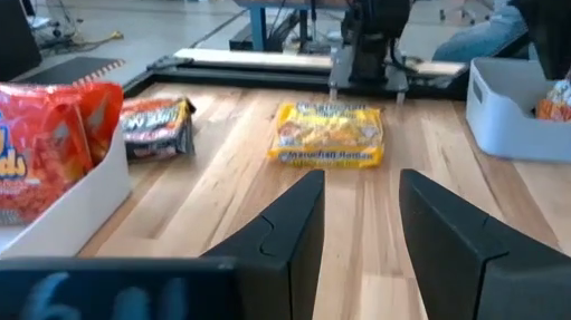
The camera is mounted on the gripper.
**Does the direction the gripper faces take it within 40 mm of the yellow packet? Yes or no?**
no

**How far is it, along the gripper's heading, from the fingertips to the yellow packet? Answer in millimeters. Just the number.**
297

